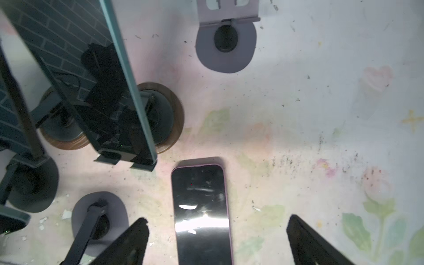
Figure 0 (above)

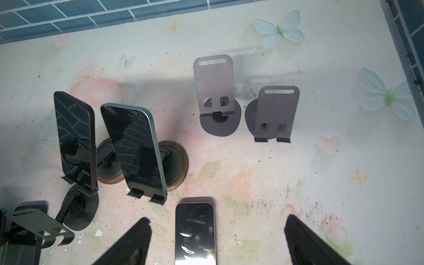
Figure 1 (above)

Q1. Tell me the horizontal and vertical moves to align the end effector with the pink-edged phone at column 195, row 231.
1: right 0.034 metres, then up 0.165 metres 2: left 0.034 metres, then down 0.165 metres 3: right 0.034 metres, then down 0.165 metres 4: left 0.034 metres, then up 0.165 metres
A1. 2

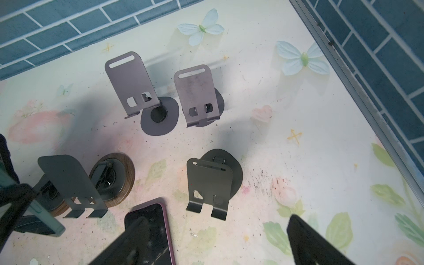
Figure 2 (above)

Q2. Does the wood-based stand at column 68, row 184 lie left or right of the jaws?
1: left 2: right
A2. 1

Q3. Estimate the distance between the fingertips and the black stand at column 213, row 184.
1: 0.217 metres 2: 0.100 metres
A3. 2

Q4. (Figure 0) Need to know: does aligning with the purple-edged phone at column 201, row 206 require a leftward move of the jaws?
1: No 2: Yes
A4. 2

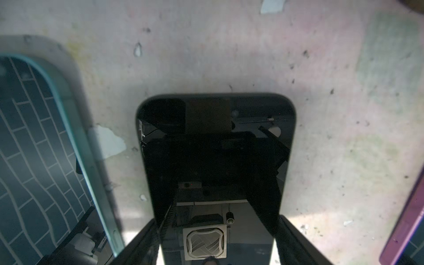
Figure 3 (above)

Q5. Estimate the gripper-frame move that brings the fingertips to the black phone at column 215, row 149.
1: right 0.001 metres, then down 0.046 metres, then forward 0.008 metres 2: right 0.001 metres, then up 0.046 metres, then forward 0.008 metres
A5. 2

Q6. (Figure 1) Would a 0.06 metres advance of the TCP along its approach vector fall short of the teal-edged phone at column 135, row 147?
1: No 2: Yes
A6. 2

